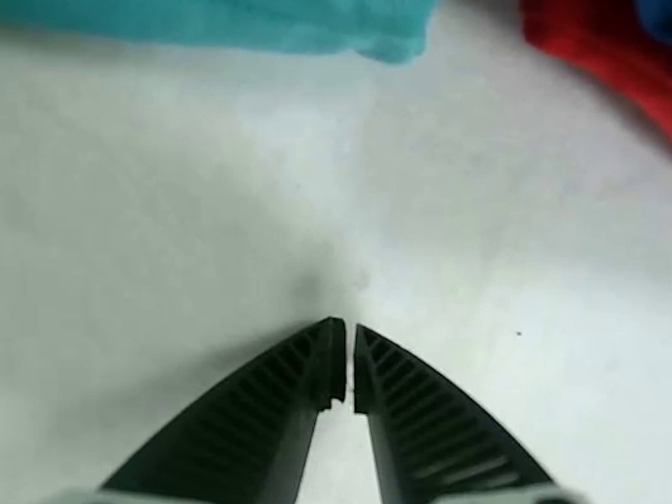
[request] From the viewpoint of this shot, is the spot at pixel (x=298, y=180) under 200 mm away?
[reply] Yes.
[request] Tell me if the spot at pixel (x=32, y=443) is nearer to the camera than 50 mm.
[reply] No.
[request] Depth of the spot at pixel (x=670, y=109) from the viewer?
[reply] 102 mm.
[request] Estimate depth: the spot at pixel (x=167, y=459).
[reply] 89 mm.
[request] So how far away from us is the spot at pixel (x=519, y=134) in this picture?
[reply] 127 mm.
[request] the depth at the spot at pixel (x=590, y=157)?
[reply] 131 mm.
[request] Let me know the depth of the spot at pixel (x=289, y=66).
[reply] 116 mm.
[request] Please give distance of the spot at pixel (x=590, y=157) from the spot at pixel (x=298, y=180).
[reply] 69 mm.
